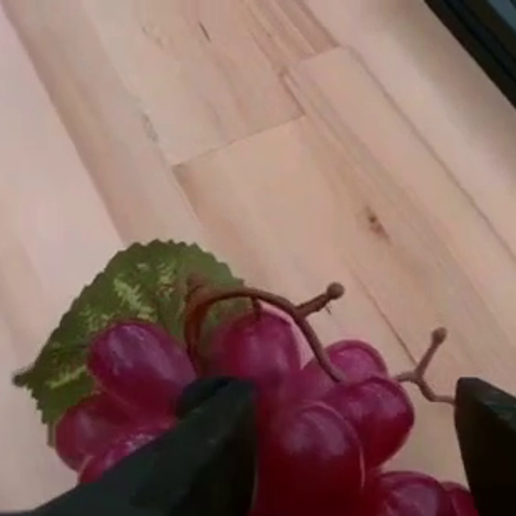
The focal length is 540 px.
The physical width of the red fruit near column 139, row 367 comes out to 0.7 inches.
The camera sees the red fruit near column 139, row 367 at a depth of 4.0 inches.
